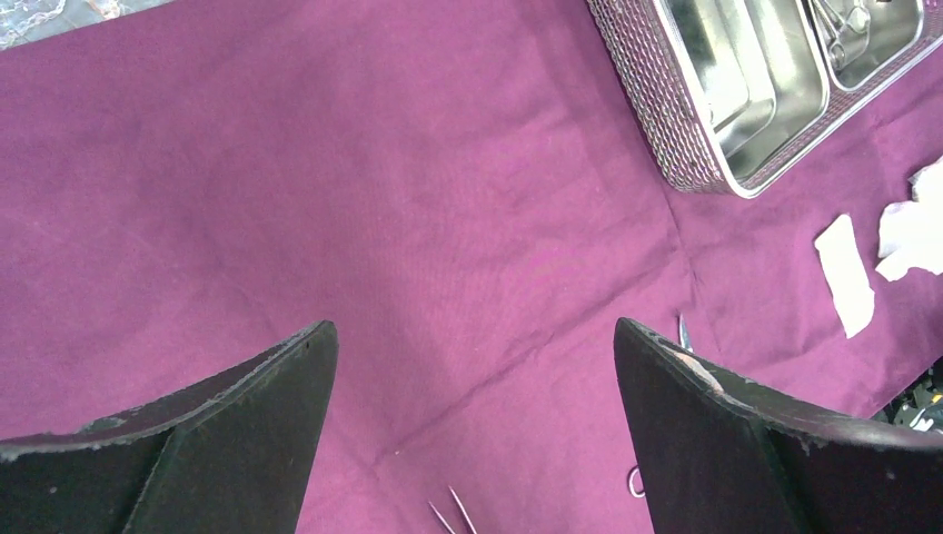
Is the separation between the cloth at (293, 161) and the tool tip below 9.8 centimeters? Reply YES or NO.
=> NO
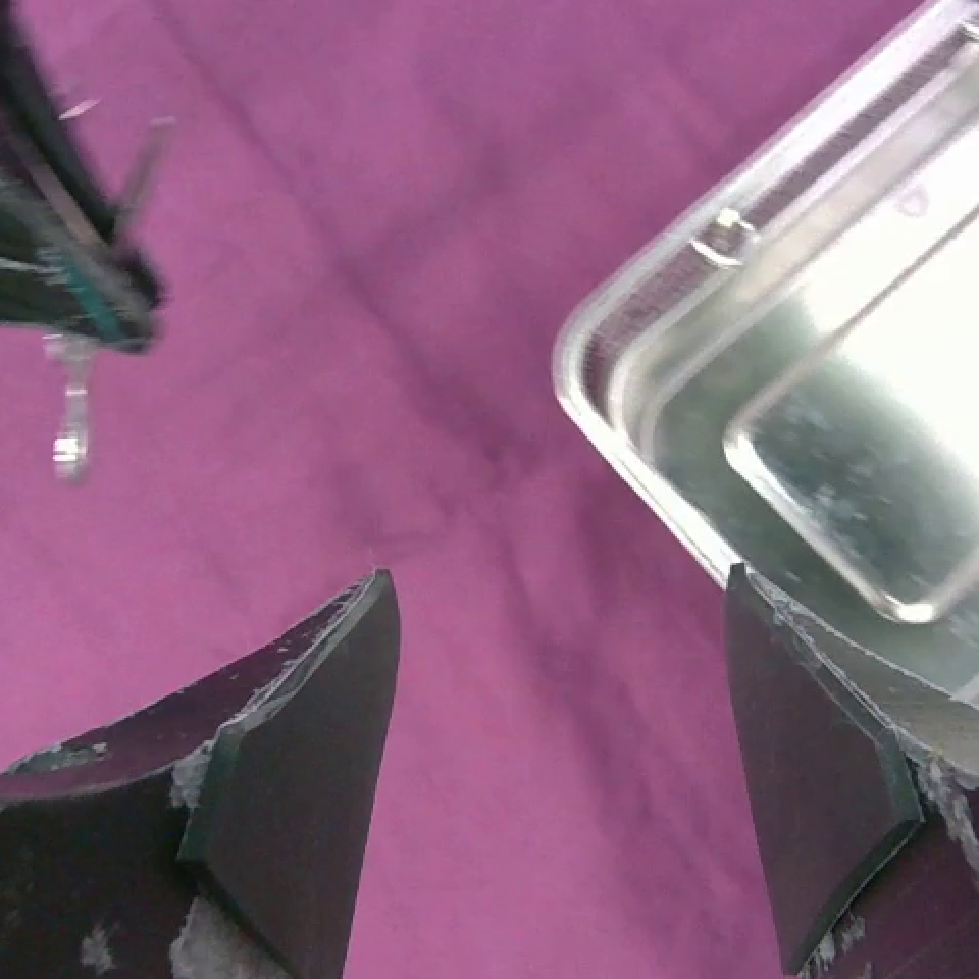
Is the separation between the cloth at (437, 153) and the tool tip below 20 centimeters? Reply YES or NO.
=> NO
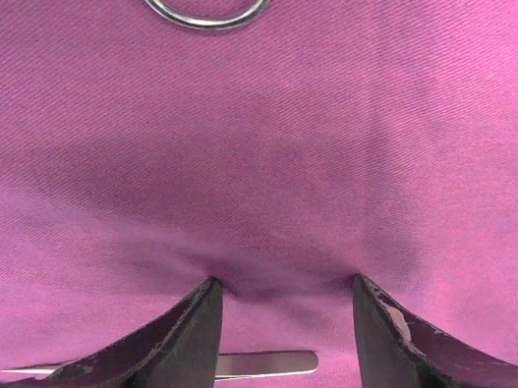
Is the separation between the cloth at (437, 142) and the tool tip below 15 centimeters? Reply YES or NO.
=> YES
